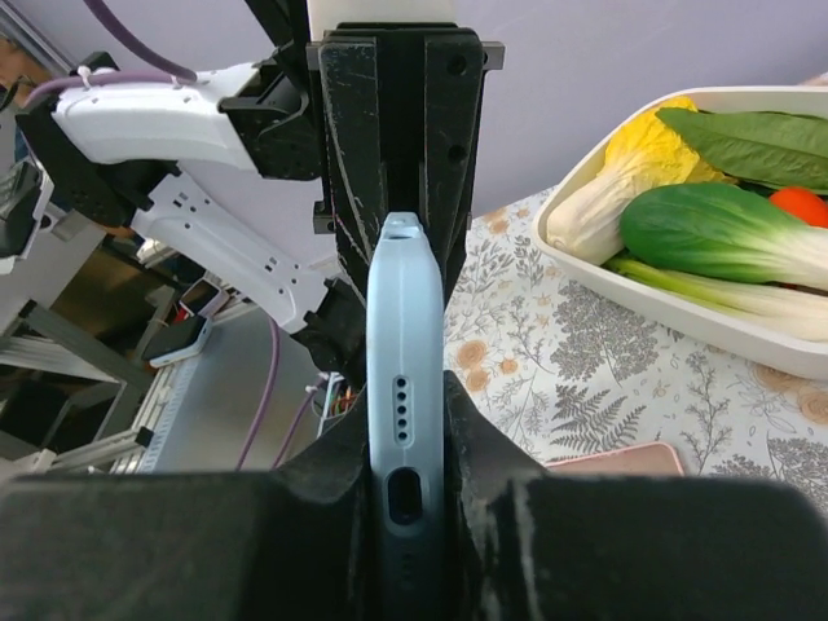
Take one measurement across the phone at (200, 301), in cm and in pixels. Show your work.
True span ≈ 7.7 cm
Edges: (189, 313), (217, 286)
Span in pixels = √((217 − 189)² + (313 − 286)²) = 39 px
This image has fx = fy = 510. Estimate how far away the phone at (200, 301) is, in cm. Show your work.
Distance from the camera = focal length × true span / span in pixels = 510 × 7.7 / 39 = 100.7 cm
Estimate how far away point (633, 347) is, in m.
0.50
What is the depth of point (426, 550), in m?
0.09
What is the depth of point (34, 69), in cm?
69.5
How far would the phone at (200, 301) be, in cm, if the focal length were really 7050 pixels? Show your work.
Distance from the camera = focal length × true span / span in pixels = 7050 × 7.7 / 39 = 1391.9 cm
